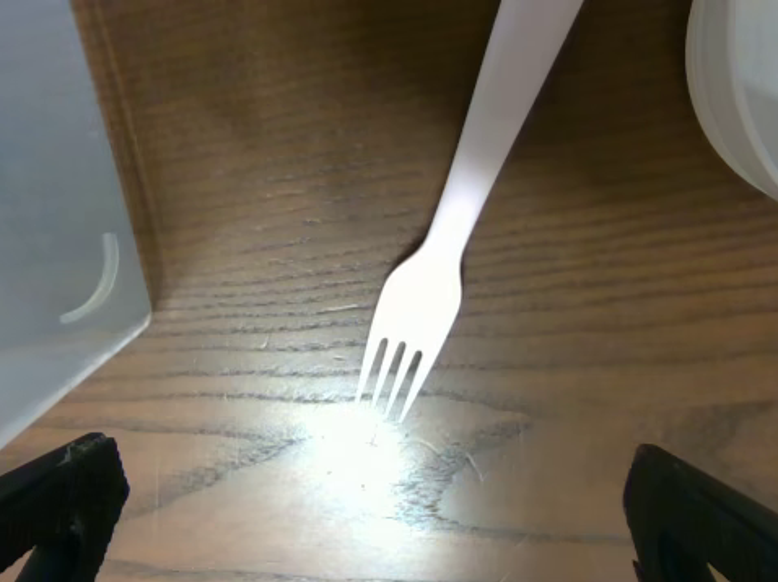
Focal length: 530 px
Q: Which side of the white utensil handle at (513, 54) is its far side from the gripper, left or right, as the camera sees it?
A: right
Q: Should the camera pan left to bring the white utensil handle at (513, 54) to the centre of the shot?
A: no
